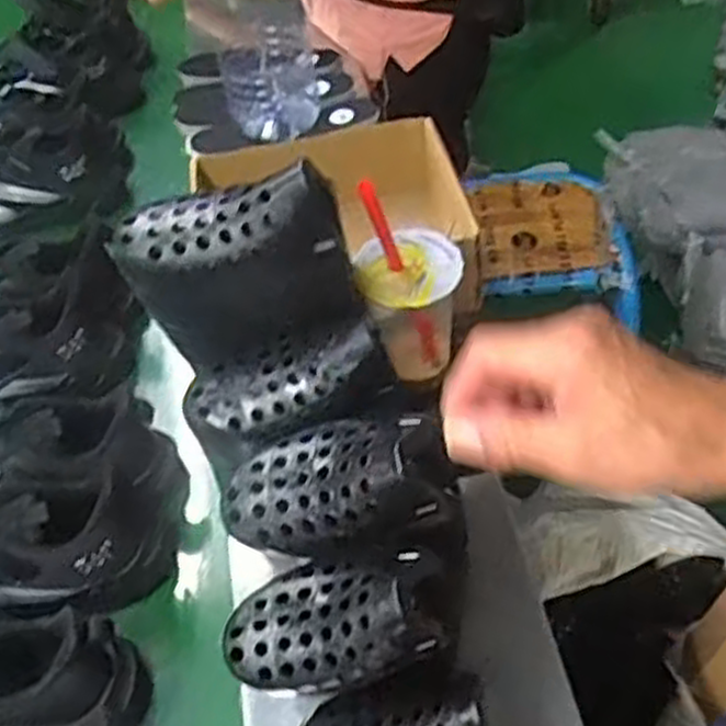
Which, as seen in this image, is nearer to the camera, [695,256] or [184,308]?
[184,308]

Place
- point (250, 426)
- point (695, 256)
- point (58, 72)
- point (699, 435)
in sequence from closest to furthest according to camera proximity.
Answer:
1. point (699, 435)
2. point (250, 426)
3. point (58, 72)
4. point (695, 256)

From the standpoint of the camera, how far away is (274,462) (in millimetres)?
554

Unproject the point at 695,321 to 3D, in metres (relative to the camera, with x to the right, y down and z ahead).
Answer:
(0.573, -0.070, 1.468)

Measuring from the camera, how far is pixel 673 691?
1085 millimetres

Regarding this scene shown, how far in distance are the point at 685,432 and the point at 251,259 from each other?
1.106 ft

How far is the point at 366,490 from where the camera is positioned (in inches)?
19.99

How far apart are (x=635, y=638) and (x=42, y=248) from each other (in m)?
0.89

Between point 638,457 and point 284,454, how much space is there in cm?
25.3

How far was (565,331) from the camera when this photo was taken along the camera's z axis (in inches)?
14.90

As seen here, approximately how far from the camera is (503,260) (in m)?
1.12

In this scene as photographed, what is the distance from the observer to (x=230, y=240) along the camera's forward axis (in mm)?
587

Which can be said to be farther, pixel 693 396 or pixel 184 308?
pixel 184 308

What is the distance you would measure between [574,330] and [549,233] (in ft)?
2.65

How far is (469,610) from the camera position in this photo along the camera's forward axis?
63.4 cm

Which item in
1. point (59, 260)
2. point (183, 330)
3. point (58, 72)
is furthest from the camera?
point (58, 72)

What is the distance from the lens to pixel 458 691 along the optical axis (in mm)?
562

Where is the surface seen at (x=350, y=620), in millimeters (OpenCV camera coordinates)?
(-7, 145, 490)

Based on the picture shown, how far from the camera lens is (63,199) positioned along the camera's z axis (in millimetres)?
1041

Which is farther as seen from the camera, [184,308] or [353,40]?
[353,40]

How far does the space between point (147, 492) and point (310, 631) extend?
291mm

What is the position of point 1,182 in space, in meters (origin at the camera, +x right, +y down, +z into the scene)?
(-0.411, -0.206, 1.013)

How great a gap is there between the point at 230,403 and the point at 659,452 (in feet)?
1.06
